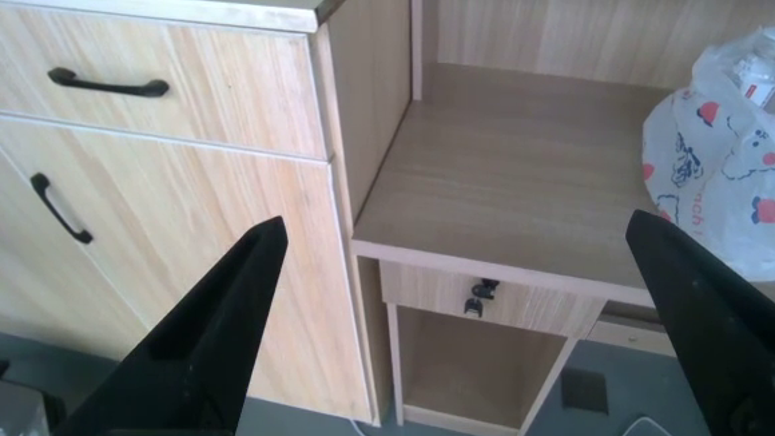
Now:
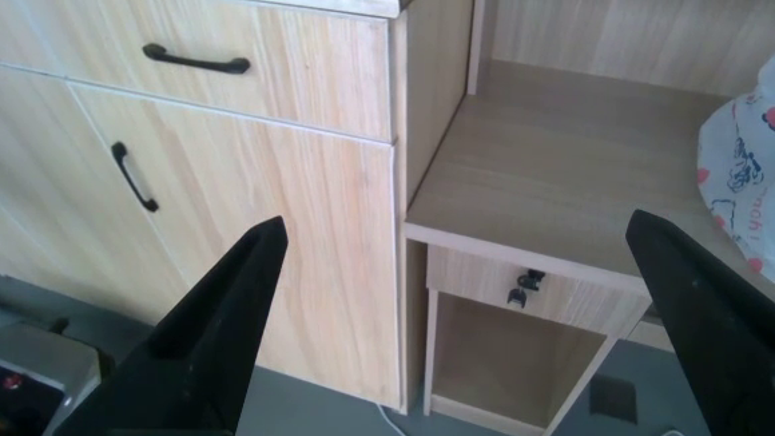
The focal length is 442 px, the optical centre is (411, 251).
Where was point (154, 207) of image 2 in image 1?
[87, 239]
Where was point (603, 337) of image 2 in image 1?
[564, 339]
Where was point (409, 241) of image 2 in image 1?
[360, 258]
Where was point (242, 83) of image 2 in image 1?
[163, 106]
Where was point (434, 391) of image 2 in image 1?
[406, 401]
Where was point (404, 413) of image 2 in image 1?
[377, 426]
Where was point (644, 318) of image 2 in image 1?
[602, 318]
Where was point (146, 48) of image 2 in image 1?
[52, 74]
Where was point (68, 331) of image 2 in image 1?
[9, 374]
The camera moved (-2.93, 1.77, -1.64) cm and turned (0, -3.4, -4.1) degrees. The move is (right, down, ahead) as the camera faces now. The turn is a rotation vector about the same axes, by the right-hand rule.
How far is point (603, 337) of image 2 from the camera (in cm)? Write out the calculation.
In image 1: (564, 339)
Lens distortion: small
Corrected for the turn = (564, 339) rotated by (0, 3.4, 4.1) degrees = (587, 353)
Parallax in x = 587 - 603 = -16 px
Pixels from centre = 587 - 411 = 176 px
Depth = (focal length × move right - pixels from centre × move ahead) / parallax = (442 × (-2.93) - 176 × (-1.64)) / (-16) = (-1295.06 - (-288.64)) / (-16) = -1006.42 / (-16) = 62.9 cm
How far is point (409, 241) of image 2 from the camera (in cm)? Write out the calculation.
In image 1: (360, 258)
Lens distortion: small
Corrected for the turn = (360, 258) rotated by (0, 3.4, 4.1) degrees = (386, 255)
Parallax in x = 386 - 409 = -23 px
Pixels from centre = 386 - 411 = -25 px
Depth = (focal length × move right - pixels from centre × move ahead) / parallax = (442 × (-2.93) - (-25) × (-1.64)) / (-23) = (-1295.06 - 41) / (-23) = -1336.06 / (-23) = 58.1 cm
